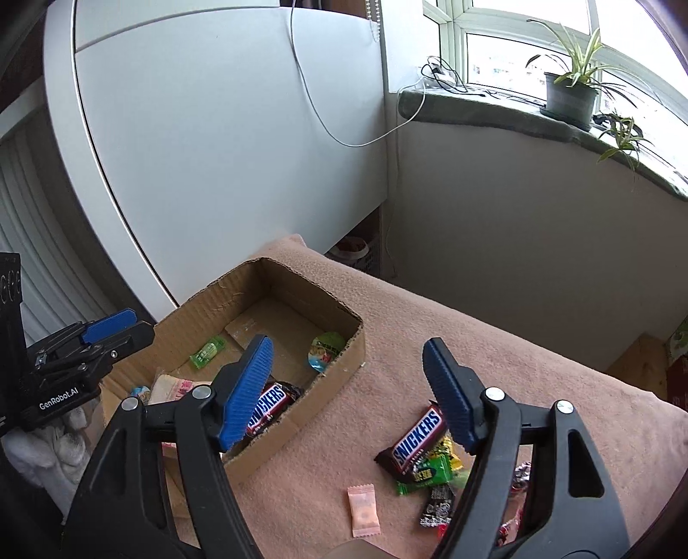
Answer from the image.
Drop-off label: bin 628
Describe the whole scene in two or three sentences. Black gripper jaws with blue pads reach over a surface covered in a pink cloth, where an open cardboard box holds some wrapped sweets and more sweets lie in a pile outside it. Another gripper marked GenRobot.AI is at the left, near a gloved hand. Behind are a large white cabinet, a plain wall and a bright window with a potted plant on its sill.
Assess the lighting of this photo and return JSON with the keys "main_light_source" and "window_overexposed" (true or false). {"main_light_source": "daylight from the window", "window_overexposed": true}
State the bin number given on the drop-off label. Bin 628
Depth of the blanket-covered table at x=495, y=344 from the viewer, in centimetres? Approx. 25.0 cm
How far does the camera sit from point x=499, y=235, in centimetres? Approx. 60.3 cm
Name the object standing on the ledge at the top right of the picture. It is a potted plant with long, thin green leaves.
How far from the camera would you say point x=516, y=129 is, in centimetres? Approx. 42.5 cm
